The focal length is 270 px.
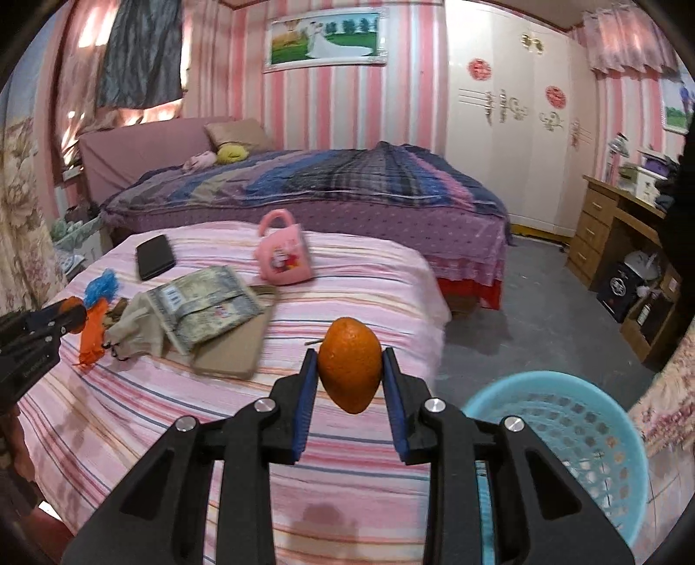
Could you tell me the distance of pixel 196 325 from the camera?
25.3 centimetres

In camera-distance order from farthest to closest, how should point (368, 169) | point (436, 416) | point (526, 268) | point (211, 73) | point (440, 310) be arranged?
point (211, 73), point (526, 268), point (368, 169), point (440, 310), point (436, 416)

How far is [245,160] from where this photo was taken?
181.7 centimetres

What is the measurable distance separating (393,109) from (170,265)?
2690 millimetres

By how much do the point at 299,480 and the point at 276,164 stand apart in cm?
142.8

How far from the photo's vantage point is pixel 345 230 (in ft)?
3.02

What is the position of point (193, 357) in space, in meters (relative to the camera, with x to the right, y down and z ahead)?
(-0.163, 0.076, 0.242)

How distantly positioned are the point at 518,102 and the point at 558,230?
1.25m

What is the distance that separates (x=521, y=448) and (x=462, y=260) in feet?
3.01

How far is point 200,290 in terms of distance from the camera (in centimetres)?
28.4

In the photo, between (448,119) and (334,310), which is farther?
(448,119)

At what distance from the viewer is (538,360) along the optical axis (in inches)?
33.44

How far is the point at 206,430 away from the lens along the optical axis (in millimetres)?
64

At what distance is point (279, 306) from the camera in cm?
32.2

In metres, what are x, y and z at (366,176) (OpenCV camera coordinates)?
(0.069, -0.410, 0.956)

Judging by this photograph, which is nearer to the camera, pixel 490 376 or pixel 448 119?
pixel 490 376

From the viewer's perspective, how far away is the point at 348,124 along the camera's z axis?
2.45m

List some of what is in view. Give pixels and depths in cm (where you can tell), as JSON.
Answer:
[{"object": "whole orange fruit", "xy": [350, 365], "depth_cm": 10.8}, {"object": "wooden desk", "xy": [608, 230]}, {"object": "turquoise perforated basket", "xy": [560, 435]}]
